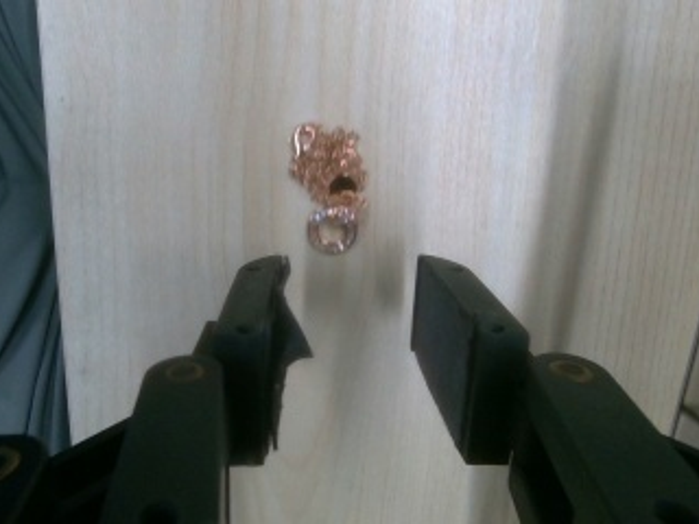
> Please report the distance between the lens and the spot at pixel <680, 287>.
Approximately 0.130 m.
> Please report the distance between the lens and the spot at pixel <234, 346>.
Approximately 0.070 m.
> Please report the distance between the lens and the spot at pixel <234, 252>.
Approximately 0.120 m.
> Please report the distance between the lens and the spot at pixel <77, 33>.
Approximately 0.106 m.
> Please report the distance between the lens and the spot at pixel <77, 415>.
Approximately 0.124 m.
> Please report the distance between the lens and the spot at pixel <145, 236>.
Approximately 0.117 m.
